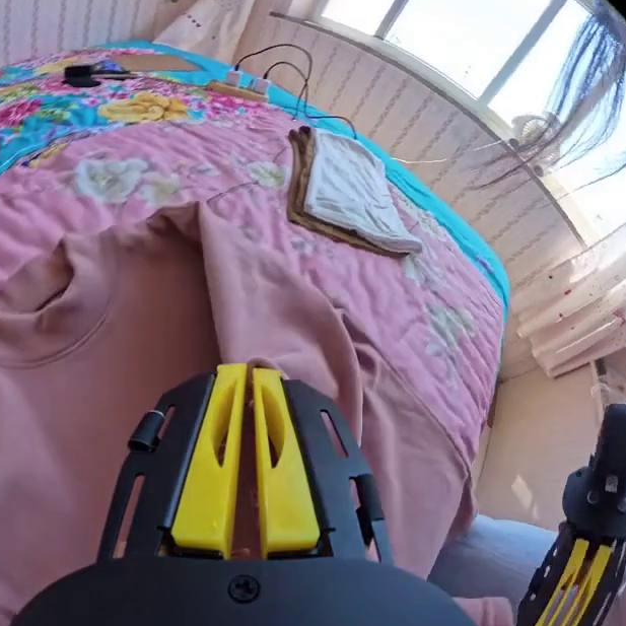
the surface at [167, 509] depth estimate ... 5.1 centimeters.
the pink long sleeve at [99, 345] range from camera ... 22.2 centimeters.
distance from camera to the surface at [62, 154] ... 33.4 centimeters.
